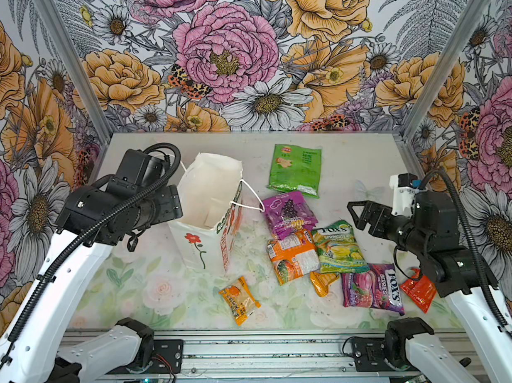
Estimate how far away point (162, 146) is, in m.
0.569
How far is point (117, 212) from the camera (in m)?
0.420
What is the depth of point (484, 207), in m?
0.890
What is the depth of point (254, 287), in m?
0.859
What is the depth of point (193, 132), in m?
1.258
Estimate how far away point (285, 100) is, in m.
1.153
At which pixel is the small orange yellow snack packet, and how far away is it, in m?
(238, 296), 0.826 m
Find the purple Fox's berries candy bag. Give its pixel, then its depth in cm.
(378, 287), 83.0 cm
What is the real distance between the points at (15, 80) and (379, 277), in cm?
105.6
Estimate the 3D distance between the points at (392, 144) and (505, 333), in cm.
87.0
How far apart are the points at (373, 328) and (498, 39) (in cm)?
82.6
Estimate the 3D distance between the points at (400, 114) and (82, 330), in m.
1.255
